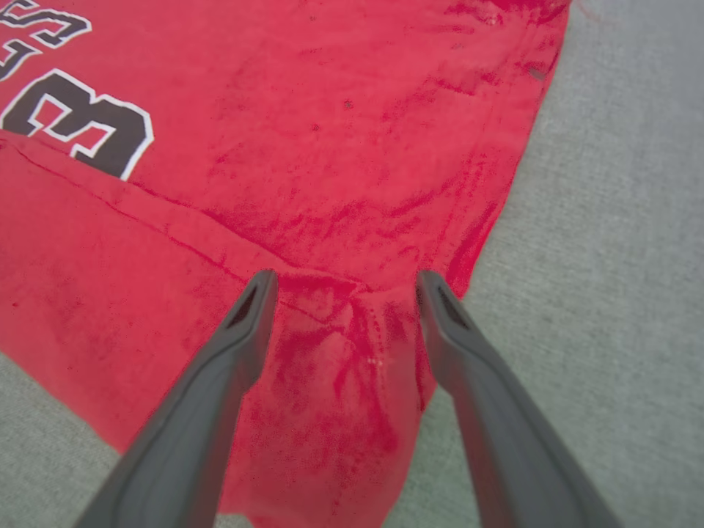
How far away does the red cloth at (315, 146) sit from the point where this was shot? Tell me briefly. I'd say 5.7 inches.
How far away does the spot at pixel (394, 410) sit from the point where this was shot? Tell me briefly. I'd say 4.5 inches.
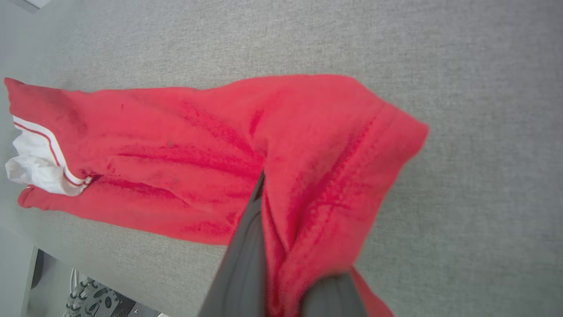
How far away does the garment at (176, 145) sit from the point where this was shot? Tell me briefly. I'd say 6.9 inches.
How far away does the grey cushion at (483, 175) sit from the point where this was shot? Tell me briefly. I'd say 4.6 inches.
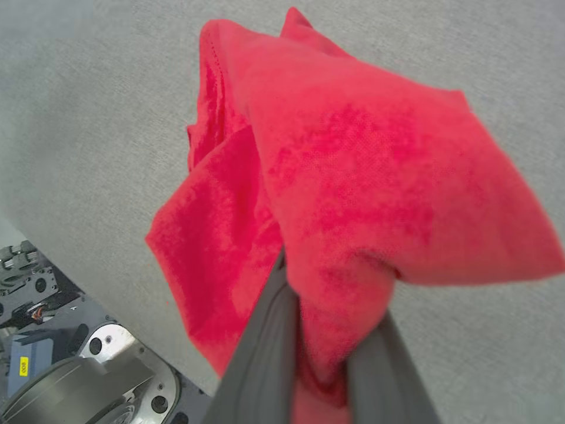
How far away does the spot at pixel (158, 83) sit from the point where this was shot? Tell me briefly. I'd say 10.5 inches.
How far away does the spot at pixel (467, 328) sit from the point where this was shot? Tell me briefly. I'd say 7.3 inches.
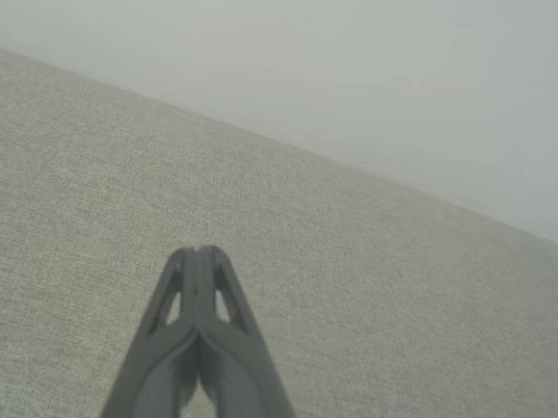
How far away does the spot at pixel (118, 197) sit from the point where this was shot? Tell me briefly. I'd say 11.5 inches.
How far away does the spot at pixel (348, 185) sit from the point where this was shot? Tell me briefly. I'd say 17.8 inches.
